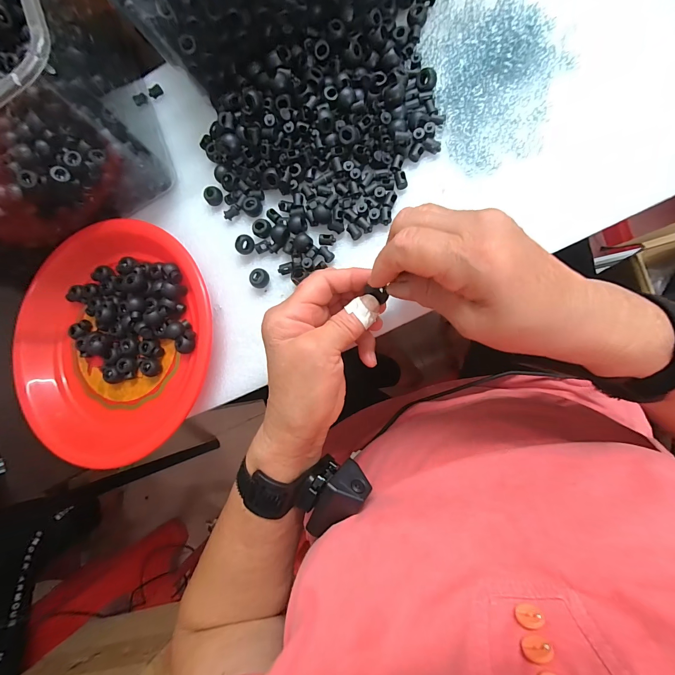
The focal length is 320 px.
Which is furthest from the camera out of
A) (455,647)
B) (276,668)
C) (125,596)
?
(125,596)

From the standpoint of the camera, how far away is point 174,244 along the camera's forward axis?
289 millimetres

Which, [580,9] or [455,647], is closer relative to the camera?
[455,647]

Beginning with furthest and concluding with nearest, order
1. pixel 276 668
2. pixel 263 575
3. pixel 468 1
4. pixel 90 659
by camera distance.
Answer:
pixel 90 659
pixel 468 1
pixel 263 575
pixel 276 668

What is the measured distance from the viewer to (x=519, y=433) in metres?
0.273

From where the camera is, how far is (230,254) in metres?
0.312

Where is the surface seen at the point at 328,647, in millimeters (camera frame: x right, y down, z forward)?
(-5, 169, 175)

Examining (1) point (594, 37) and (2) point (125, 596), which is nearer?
(1) point (594, 37)

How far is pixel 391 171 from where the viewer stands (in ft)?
0.920

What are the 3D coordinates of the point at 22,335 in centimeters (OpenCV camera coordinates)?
(-32.9, -0.2, 33.5)

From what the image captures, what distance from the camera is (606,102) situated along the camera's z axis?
248 millimetres

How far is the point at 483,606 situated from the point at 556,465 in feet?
0.328

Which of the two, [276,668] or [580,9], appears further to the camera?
[580,9]

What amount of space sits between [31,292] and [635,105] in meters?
0.566

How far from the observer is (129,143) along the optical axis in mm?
276

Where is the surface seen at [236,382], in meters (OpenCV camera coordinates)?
(-0.093, 0.042, 0.297)

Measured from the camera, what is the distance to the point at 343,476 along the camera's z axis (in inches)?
9.50

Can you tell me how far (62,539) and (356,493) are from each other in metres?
0.915

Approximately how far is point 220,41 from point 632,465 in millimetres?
454

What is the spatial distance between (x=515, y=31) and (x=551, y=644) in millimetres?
406

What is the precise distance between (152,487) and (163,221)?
113.9 cm

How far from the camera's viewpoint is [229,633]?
250mm

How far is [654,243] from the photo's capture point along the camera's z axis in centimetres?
38.9
